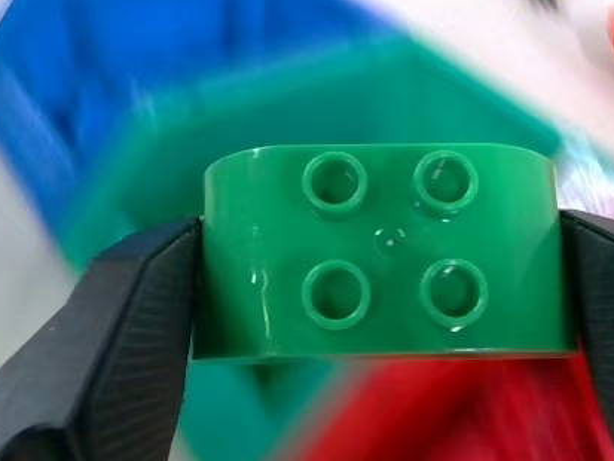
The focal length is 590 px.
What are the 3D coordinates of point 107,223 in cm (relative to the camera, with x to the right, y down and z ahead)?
(-7.0, -0.3, 21.3)

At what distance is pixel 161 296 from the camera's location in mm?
82

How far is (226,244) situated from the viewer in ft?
0.30

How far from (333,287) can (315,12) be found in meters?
0.26

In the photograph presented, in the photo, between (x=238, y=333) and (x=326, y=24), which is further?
(x=326, y=24)

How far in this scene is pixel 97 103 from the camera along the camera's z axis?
298 millimetres

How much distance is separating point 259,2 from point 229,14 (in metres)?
0.02

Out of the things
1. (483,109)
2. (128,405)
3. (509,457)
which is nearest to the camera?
(128,405)

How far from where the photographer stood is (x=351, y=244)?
8.7 cm

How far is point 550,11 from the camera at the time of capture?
19.86 inches

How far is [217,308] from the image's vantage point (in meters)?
0.09

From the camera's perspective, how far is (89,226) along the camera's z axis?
0.22 metres

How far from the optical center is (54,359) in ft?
0.21

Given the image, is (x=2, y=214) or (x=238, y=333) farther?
(x=2, y=214)

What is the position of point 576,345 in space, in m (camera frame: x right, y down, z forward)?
(0.042, 0.018, 0.091)

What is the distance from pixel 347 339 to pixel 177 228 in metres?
0.03

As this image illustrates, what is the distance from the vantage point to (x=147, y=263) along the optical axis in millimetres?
80

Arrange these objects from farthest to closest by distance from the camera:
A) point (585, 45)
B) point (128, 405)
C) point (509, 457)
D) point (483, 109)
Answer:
point (585, 45) → point (483, 109) → point (509, 457) → point (128, 405)

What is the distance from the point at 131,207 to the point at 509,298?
0.510 feet

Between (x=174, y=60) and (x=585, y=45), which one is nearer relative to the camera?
(x=174, y=60)

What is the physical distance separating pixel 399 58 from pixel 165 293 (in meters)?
0.20

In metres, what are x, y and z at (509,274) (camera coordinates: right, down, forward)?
(0.030, 0.006, 0.086)

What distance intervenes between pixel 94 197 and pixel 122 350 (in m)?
0.15
